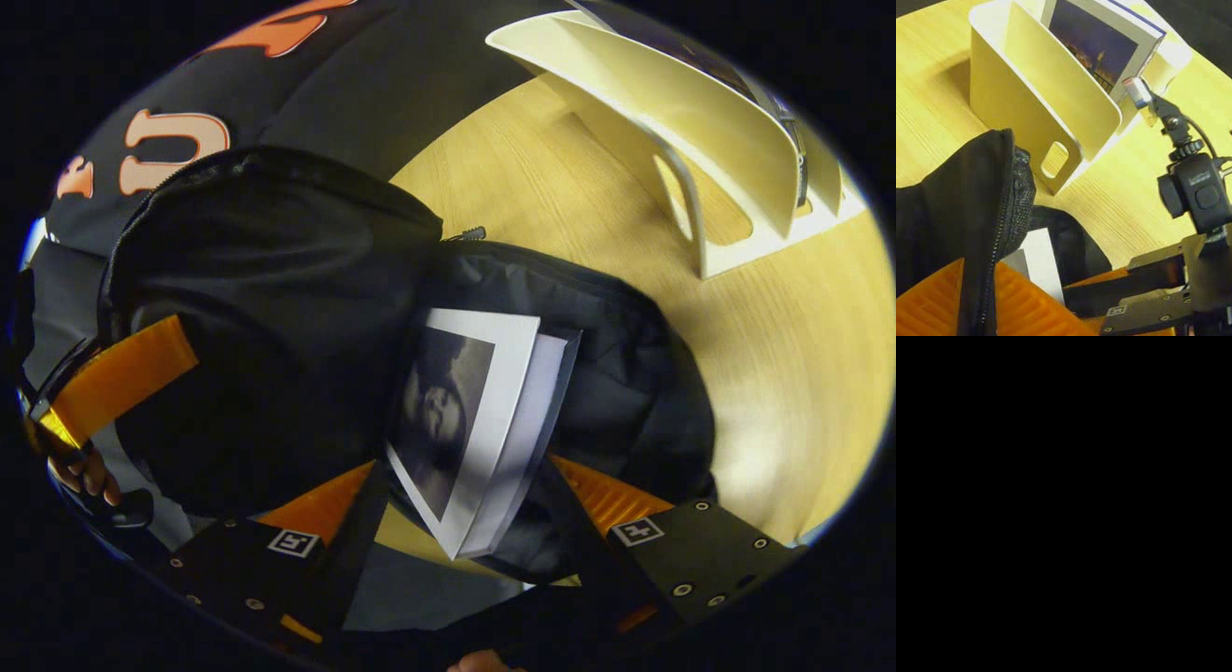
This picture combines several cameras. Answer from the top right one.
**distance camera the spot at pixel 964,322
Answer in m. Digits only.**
0.086

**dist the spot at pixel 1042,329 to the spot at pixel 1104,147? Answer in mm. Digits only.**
396

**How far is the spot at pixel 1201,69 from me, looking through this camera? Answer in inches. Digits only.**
30.7

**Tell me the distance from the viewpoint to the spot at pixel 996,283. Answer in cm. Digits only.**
11.4

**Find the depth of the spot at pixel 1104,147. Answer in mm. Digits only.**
467

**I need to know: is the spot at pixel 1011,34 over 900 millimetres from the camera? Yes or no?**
No

